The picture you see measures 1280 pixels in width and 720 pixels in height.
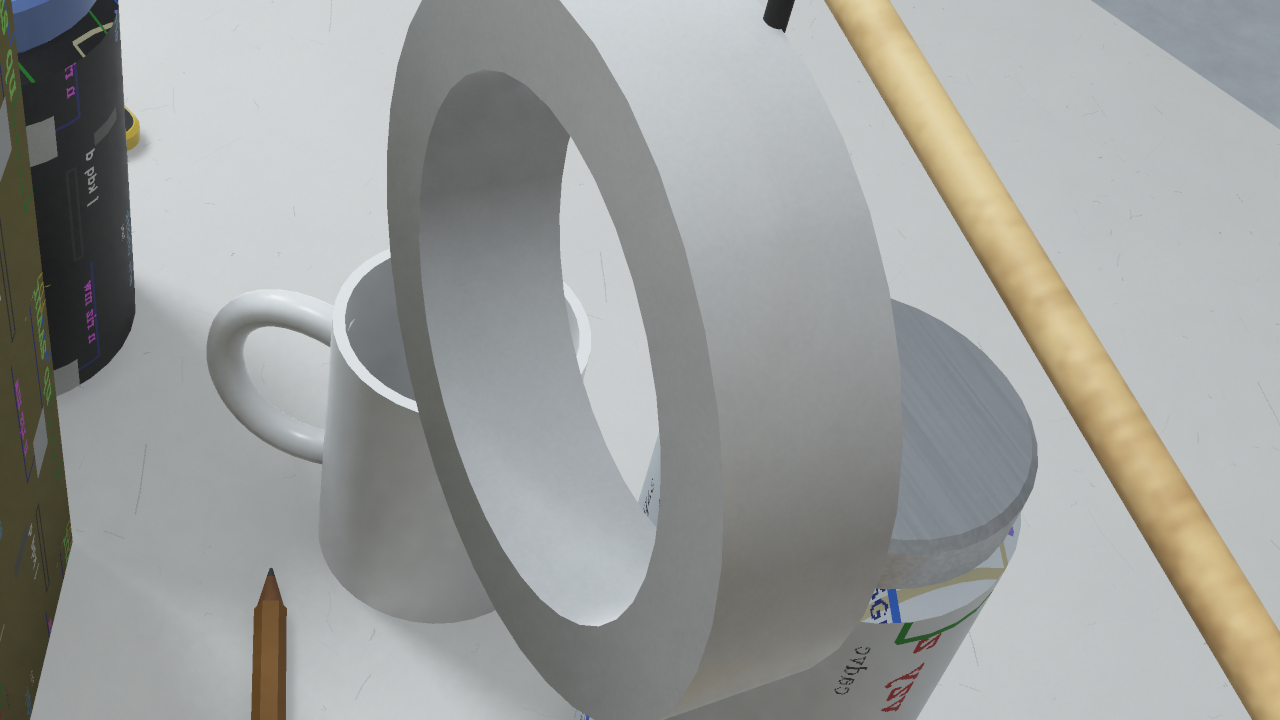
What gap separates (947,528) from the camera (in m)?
0.295

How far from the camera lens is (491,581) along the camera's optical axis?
9.48 inches

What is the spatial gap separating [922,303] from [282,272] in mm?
227

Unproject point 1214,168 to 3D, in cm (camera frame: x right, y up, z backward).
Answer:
(24.6, 8.2, -66.2)

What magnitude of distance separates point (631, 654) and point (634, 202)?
6.1cm

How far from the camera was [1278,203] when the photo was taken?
653mm

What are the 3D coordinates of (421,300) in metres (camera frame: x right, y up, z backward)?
(-0.034, 0.009, -0.243)

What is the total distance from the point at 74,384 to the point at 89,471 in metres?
0.028

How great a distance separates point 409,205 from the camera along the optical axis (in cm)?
23.9

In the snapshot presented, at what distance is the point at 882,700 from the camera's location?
325 millimetres

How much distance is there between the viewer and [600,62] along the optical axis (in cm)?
17.1

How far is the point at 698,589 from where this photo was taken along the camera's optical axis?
0.177 meters

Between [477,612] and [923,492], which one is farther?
[477,612]

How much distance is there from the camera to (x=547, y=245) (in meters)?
0.249

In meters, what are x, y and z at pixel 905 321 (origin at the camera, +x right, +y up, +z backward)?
(0.057, 0.008, -0.334)

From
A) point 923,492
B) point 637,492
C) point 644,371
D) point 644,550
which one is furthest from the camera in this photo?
point 644,371

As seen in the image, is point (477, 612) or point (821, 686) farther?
point (477, 612)

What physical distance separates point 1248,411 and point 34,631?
1.346 feet

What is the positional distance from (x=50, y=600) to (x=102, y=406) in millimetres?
78

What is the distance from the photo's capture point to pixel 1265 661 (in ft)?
0.438

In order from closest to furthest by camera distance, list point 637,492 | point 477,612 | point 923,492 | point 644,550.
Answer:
point 644,550 < point 923,492 < point 477,612 < point 637,492

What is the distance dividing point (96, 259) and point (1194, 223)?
428mm
